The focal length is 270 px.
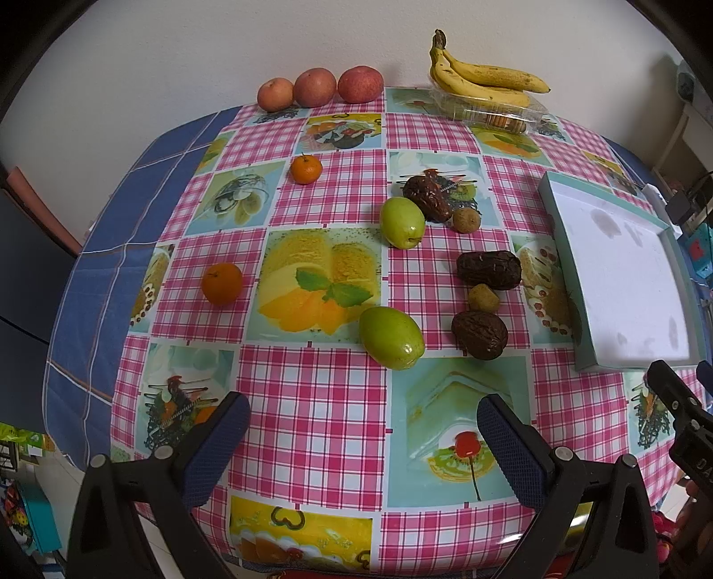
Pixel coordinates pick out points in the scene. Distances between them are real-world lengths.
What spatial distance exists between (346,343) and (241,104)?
0.57 meters

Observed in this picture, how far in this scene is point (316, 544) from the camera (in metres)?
0.15

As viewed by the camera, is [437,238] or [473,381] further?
[437,238]

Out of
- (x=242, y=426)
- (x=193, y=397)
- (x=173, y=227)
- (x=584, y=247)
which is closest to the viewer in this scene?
(x=242, y=426)

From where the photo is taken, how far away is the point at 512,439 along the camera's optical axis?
0.07m

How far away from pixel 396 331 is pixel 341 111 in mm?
384

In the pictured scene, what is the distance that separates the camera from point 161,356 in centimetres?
21.6

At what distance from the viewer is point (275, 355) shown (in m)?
0.21

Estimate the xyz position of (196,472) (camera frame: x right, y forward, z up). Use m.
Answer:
(-0.050, 0.062, -0.048)

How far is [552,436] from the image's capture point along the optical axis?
0.16 m

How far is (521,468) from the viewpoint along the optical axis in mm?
66

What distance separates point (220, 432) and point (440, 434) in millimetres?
150

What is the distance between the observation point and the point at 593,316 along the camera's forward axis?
0.20m

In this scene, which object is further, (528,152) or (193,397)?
(528,152)

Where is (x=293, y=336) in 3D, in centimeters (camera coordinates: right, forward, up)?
(-5.5, 21.6, -1.8)

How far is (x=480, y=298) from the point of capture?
0.20 metres

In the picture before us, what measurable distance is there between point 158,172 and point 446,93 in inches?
19.92
